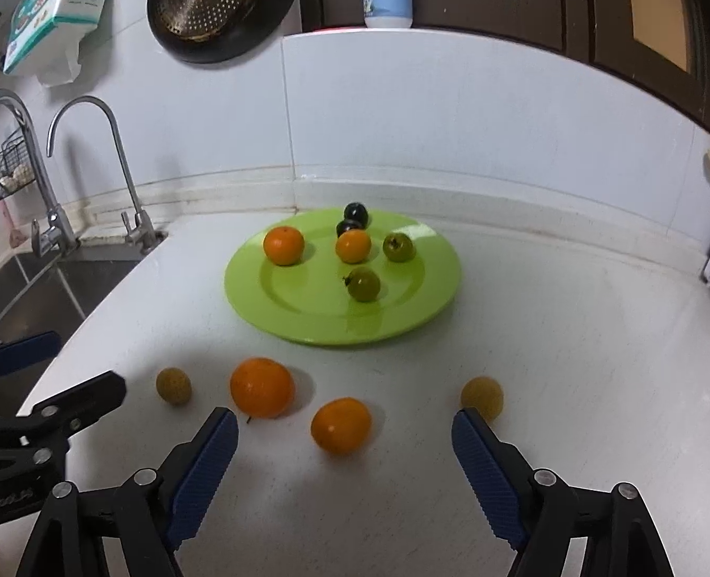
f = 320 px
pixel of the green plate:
<287, 320>
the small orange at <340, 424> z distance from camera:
15.8 cm.
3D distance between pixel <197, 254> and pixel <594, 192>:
52.2 cm.
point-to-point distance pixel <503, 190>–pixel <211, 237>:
37.9 cm.
